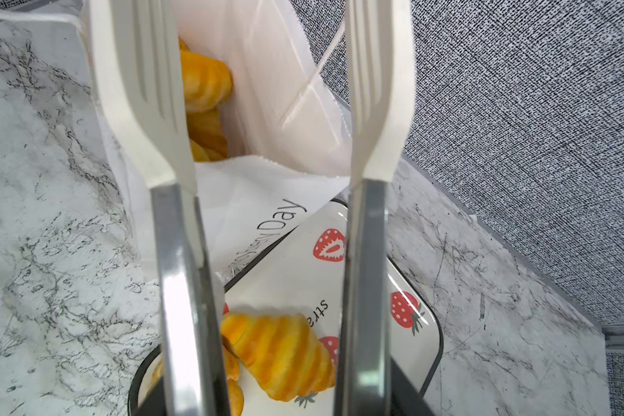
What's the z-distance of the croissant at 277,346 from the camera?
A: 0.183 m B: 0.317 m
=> B
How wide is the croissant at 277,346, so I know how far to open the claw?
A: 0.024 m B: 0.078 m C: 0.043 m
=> B
